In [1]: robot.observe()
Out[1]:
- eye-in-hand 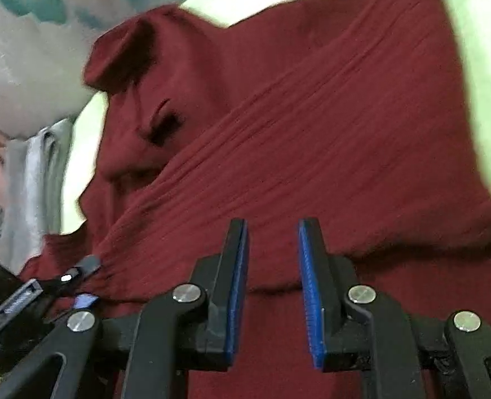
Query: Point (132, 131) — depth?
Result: 34.7 centimetres
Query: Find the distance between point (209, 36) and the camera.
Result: 31.2 centimetres
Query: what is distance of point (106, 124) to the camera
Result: 43.6 centimetres
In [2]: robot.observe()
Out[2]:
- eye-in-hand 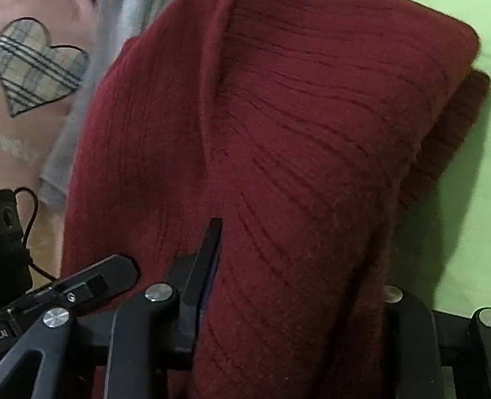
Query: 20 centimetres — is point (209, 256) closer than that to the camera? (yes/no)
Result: yes
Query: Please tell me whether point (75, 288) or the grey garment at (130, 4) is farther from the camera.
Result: the grey garment at (130, 4)
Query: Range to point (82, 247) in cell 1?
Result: 43.1 centimetres
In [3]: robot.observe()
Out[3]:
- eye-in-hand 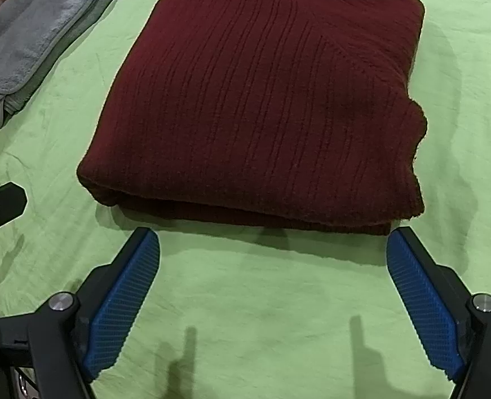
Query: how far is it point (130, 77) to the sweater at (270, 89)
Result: 10.3 centimetres
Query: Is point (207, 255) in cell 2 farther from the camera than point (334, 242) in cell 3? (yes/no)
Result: no
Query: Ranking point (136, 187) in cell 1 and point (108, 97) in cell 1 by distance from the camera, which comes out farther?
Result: point (108, 97) in cell 1
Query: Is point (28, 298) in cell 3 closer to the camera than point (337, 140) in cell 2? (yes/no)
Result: no
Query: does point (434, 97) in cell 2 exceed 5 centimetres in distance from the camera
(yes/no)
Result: yes
